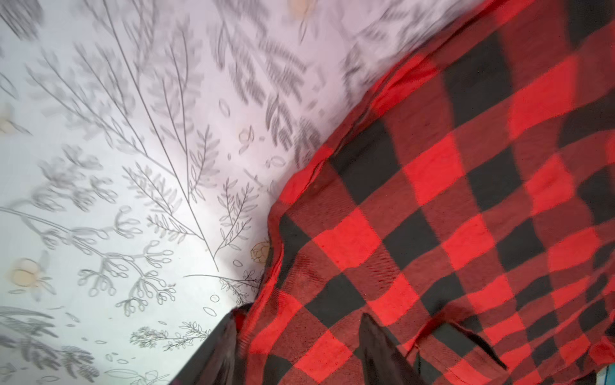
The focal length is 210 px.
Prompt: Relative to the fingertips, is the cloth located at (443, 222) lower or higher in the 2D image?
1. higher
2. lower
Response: 1. higher

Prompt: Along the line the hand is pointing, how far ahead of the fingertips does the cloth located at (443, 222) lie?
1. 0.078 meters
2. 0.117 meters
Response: 1. 0.078 meters

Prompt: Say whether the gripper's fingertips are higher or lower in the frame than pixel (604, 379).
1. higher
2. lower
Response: 1. higher

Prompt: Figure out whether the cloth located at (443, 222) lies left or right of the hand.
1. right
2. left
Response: 1. right

